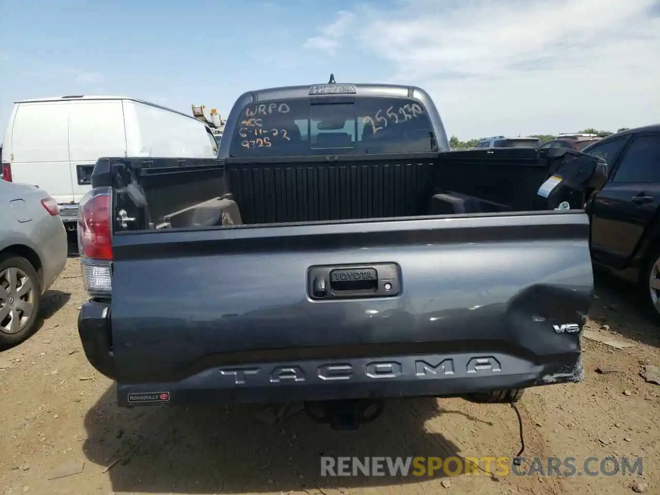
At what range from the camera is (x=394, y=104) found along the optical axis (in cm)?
400

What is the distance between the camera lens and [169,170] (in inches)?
95.6

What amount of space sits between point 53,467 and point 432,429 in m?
2.16

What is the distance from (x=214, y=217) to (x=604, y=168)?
6.83ft

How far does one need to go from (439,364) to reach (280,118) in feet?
9.21

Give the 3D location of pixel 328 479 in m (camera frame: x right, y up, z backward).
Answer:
(-0.01, -1.21, -2.38)

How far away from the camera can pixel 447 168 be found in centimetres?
342

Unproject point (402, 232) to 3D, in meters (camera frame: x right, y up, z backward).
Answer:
(0.30, 0.06, -1.86)

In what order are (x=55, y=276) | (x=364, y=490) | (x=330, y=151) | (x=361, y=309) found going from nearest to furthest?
(x=361, y=309) < (x=364, y=490) < (x=330, y=151) < (x=55, y=276)

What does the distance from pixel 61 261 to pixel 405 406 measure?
3954mm

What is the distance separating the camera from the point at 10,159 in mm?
7344

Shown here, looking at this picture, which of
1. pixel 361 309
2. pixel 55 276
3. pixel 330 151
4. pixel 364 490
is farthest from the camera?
pixel 55 276

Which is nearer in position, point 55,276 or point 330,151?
point 330,151

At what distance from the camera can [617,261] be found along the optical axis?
4559mm

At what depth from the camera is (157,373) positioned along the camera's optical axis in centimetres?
181

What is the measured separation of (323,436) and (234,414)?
63cm

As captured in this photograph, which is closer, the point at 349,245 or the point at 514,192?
the point at 349,245

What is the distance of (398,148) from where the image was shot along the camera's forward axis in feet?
13.1

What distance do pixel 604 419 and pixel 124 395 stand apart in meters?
2.80

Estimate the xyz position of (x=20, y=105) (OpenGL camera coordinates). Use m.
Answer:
(-5.02, 2.31, -7.38)

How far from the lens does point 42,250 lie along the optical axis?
4477 millimetres

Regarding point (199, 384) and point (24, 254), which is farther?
point (24, 254)

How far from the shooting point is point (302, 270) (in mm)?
1828
